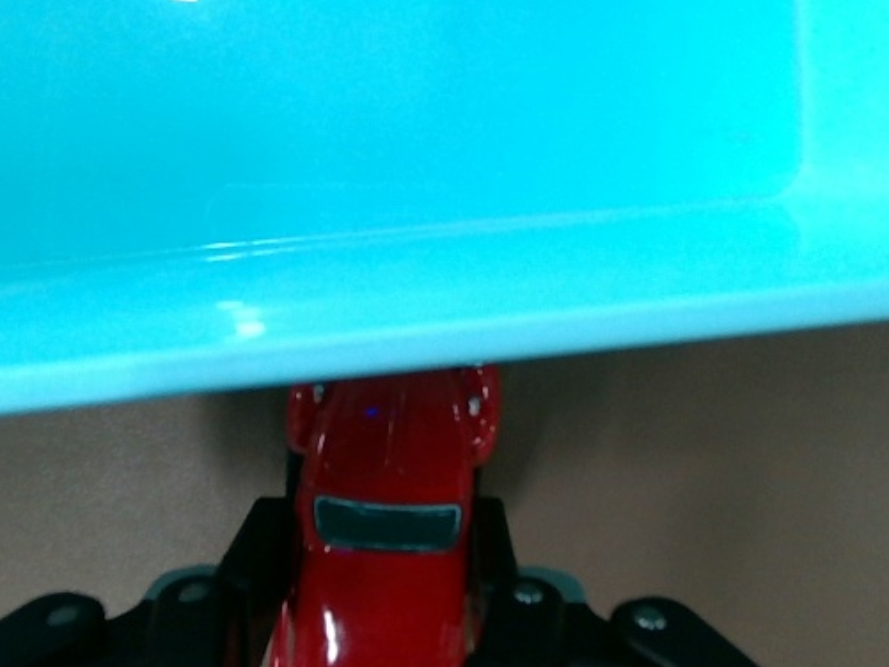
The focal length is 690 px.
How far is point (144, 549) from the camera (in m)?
0.174
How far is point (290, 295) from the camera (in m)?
0.142
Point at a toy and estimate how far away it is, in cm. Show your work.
Location: (385, 570)
Edges: (300, 532), (469, 546)
Apparent size = sqrt((469 - 300)^2 + (546 - 532)^2) = 170 px
Physical size: about 3.4 cm
Depth = focal length * physical size / apparent size = 690 * 3.4 / 170 = 13.8 cm
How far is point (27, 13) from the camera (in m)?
0.163
